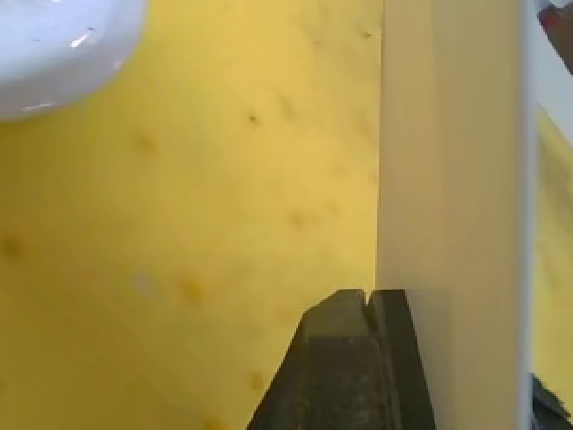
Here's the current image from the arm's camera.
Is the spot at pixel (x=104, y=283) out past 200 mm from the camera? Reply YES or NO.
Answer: NO
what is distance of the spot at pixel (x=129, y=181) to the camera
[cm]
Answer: Its depth is about 16.1 cm.
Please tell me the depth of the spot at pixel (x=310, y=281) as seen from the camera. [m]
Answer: The depth is 0.190 m.
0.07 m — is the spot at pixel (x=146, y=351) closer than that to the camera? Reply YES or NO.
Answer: NO
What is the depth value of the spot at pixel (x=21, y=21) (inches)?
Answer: Its depth is about 5.4 in.
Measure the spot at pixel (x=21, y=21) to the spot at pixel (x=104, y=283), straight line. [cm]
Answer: Roughly 4.9 cm in a straight line.
